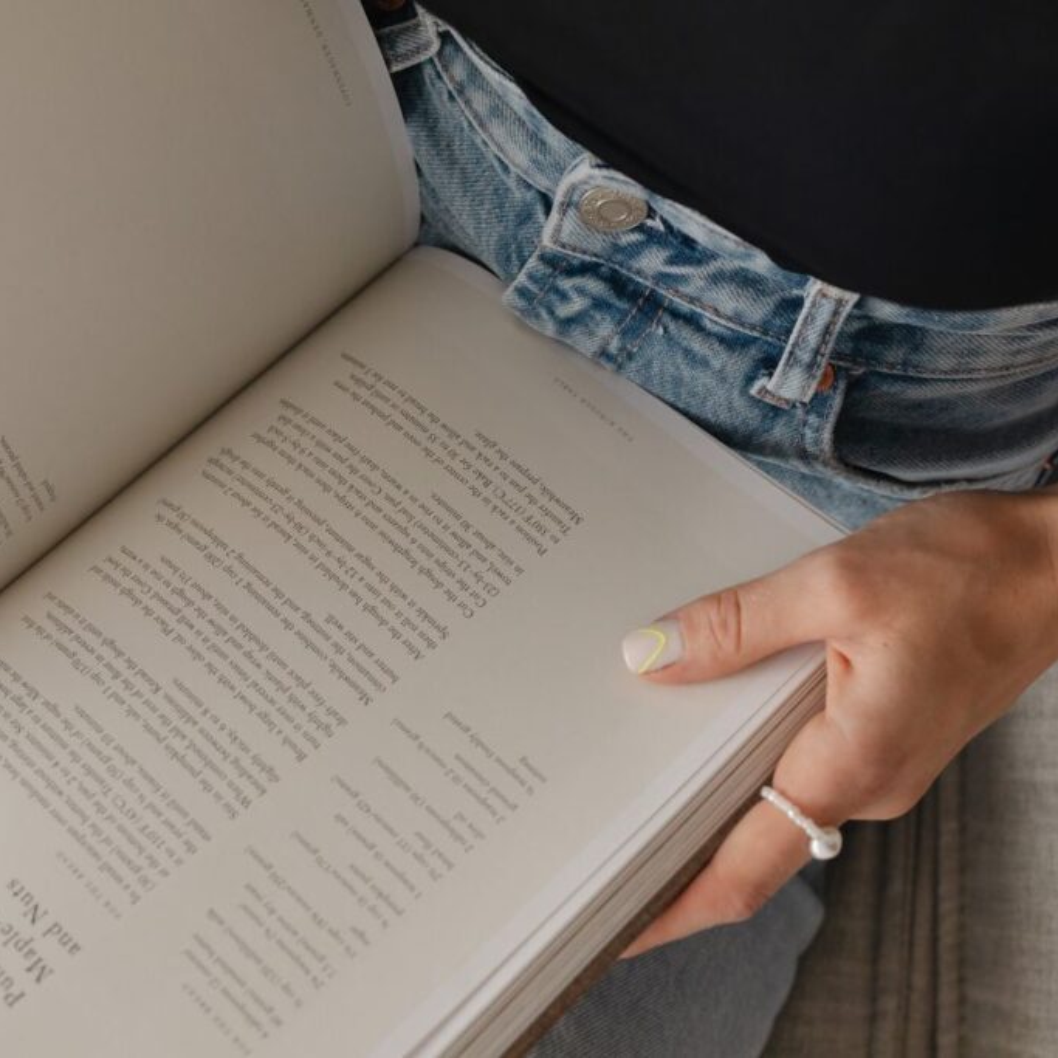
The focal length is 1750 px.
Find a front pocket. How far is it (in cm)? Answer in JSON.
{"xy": [956, 422], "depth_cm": 58.1}
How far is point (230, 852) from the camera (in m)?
0.490
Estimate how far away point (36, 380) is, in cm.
50.4
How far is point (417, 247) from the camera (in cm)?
59.8
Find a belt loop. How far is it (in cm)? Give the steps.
Position in the image: (807, 346)
Endpoints: (776, 406), (838, 287)
Apparent size = sqrt((838 - 776)**2 + (406 - 287)**2) = 134 px
True size ~ 4.0 cm
Distance = focal length * true size / apparent size = 1750 * 4.0 / 134 = 52.2 cm
